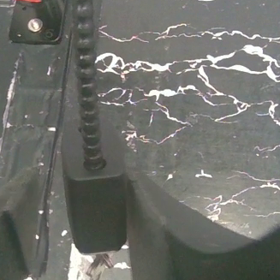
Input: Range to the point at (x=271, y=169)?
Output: ~40.8 centimetres
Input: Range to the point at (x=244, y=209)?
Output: ~39.7 centimetres
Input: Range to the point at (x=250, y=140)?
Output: ~41.7 centimetres
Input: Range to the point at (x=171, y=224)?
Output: ~8.0 centimetres
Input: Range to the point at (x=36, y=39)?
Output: ~45.9 centimetres
